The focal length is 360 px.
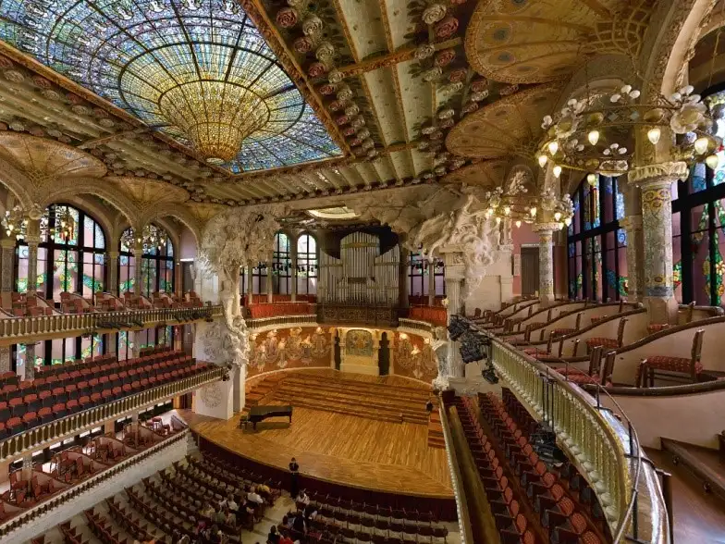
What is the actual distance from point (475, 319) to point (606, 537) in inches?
306

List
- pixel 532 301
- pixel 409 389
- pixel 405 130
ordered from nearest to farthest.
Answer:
pixel 405 130 < pixel 532 301 < pixel 409 389

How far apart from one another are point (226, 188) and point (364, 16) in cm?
1026

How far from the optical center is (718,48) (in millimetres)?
7028

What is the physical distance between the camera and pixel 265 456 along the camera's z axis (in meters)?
12.2

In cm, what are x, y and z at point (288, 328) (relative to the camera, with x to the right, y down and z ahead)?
(-454, 339, 2113)

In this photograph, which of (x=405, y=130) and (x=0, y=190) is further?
(x=0, y=190)

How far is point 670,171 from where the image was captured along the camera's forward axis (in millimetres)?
5646

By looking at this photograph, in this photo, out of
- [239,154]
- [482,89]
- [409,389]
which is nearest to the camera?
[482,89]

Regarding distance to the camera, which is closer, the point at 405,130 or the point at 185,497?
the point at 405,130

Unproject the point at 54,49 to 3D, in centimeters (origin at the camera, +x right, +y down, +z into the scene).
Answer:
(-487, -350, 524)

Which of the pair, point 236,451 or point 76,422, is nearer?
point 76,422

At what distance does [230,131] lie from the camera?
260 inches

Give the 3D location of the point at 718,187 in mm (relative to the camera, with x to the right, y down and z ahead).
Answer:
(7006, -1683, 7901)

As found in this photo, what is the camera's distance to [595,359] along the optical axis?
205 inches

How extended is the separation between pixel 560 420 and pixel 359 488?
26.1 ft

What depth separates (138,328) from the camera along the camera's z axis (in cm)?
1245

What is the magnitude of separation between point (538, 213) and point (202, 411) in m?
15.8

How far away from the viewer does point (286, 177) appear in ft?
39.9

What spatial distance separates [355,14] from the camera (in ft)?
15.8

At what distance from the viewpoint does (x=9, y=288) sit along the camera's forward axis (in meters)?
10.9

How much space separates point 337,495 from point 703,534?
379 inches

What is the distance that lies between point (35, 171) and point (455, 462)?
14020 mm
